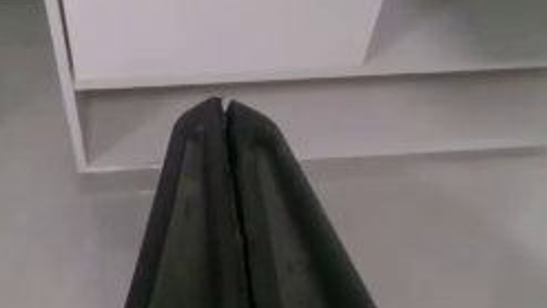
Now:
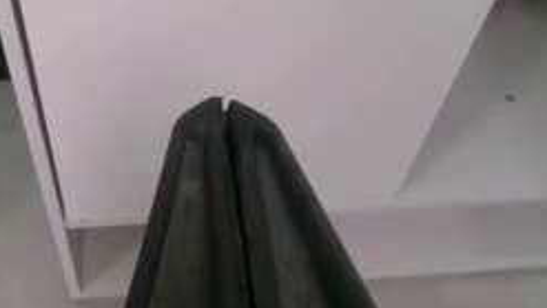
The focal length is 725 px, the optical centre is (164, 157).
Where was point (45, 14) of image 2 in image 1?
out of view
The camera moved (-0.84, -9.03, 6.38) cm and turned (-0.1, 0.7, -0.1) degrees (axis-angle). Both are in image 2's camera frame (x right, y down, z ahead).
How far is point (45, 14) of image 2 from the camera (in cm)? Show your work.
Same point in image 1: out of view, so can't triangulate
Depth ~ 29.6 cm
